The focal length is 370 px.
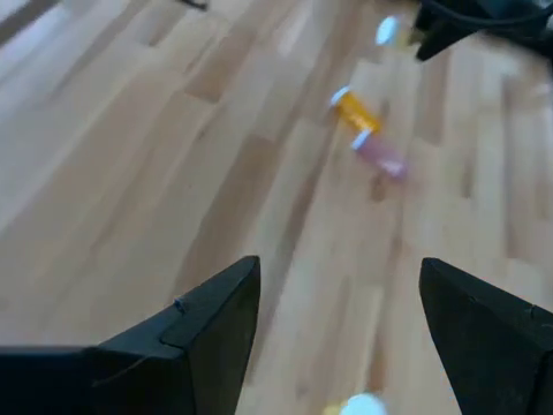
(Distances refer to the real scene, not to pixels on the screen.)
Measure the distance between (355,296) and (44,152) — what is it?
30.3cm

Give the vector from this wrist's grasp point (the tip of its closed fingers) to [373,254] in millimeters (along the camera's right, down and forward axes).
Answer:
(74, 25, 247)

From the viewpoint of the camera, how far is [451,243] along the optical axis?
377 millimetres

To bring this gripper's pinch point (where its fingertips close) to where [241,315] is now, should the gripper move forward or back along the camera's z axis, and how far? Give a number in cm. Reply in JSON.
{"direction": "back", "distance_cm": 2.2}

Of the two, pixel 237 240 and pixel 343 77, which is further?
pixel 343 77

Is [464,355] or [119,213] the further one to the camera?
[119,213]

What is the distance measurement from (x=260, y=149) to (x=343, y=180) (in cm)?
9.3

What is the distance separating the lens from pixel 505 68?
0.558 m

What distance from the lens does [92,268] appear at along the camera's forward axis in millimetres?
305

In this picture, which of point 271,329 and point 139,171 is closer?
point 271,329

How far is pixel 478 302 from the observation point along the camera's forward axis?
0.237 ft

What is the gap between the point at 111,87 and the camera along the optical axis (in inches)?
15.64

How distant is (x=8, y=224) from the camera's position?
0.311 m

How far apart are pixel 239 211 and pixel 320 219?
0.259 feet

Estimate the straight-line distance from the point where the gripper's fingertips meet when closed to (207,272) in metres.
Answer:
0.228

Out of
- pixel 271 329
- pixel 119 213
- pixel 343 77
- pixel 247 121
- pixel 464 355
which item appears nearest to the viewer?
pixel 464 355

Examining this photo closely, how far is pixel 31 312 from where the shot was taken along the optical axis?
283mm

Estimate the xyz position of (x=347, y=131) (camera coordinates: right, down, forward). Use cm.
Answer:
(8.3, -8.7, 42.7)

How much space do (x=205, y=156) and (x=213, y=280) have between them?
300 mm

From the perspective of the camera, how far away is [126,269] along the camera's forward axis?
31.0 centimetres

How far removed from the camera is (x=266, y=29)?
0.490 metres

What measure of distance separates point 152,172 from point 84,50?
171 mm

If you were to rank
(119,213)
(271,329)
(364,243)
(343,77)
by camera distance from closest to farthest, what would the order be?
(271,329), (119,213), (364,243), (343,77)

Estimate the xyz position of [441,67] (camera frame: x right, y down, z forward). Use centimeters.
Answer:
(24.3, -20.6, 52.7)

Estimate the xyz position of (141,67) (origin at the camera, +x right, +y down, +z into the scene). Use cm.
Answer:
(-14.4, -15.1, 41.8)

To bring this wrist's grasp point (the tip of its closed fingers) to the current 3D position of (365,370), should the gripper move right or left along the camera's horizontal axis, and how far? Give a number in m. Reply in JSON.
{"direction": "right", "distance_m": 0.053}

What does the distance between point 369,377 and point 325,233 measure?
13.2 centimetres
